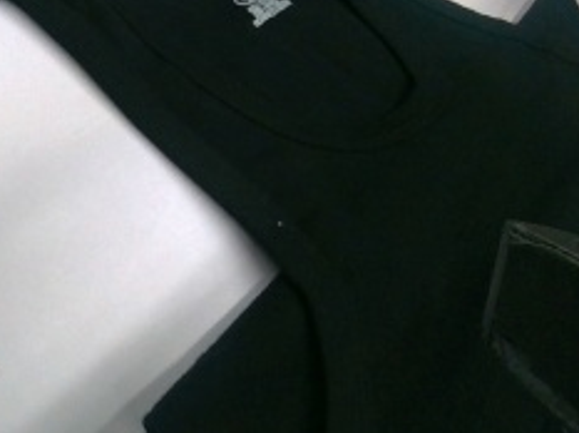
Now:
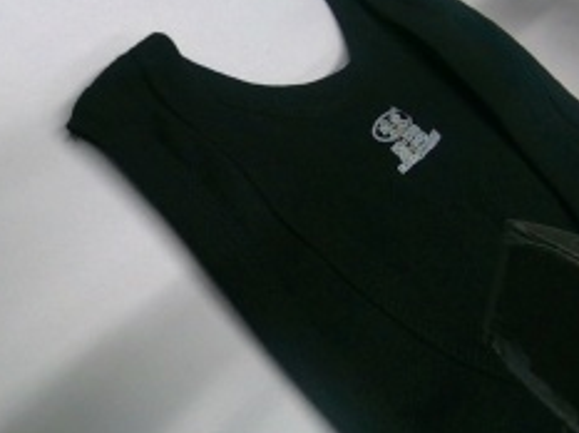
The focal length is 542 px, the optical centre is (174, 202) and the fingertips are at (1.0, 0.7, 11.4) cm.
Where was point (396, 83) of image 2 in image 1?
out of view
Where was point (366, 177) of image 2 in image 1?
[225, 26]
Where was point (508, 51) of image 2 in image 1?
out of view
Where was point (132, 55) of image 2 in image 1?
out of view
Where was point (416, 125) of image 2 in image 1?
out of view
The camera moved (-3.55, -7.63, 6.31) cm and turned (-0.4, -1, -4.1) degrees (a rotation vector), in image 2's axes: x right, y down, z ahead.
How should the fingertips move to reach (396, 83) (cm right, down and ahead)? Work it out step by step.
Match in image 1: out of view, so can't triangulate
Depth ≈ 23.2 cm
Right of the camera = (x - centre x) * depth / focal length = (396 - 174) * 23.2 / 542 = 9.5 cm
Down from the camera = (y - centre y) * depth / focal length = (83 - 202) * 23.2 / 542 = -5.1 cm
Offset = (right, down, depth) - fingertips = (9.5, -5.1, 23.2) - (1.0, 0.7, 11.4) = (8.5, -5.8, 11.8) cm
Would the fingertips close on that exact spot? no
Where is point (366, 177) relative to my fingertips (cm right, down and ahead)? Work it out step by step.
Match in image 1: (225, 26)
Lens distortion: small
With the camera's turn undone = (225, 26) rotated by (0.4, 1, 4.1) degrees = (247, 26)
Shift in y = 26 - 177 = -151 px
Pixels from centre = 26 - 202 = -176 px
Depth = (focal length * move down - pixels from centre * move ahead) / shift = (542 * (-7.63) - (-176) * 6.31) / (-151) = (-4135.46 - (-1110.56)) / (-151) = -3024.9 / (-151) = 20.0 cm
Right of the camera = (x - centre x) * depth / focal length = (366 - 174) * 20.0 / 542 = 7.1 cm
Down from the camera = (y - centre y) * depth / focal length = (177 - 202) * 20.0 / 542 = -0.9 cm
Offset = (right, down, depth) - fingertips = (7.1, -0.9, 20.0) - (1.0, 0.7, 11.4) = (6.1, -1.6, 8.6) cm
Would the fingertips close on that exact spot? no
